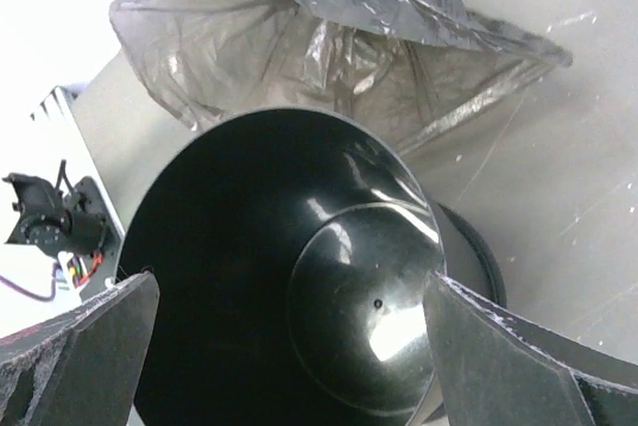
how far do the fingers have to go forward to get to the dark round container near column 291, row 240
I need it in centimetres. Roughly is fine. 22
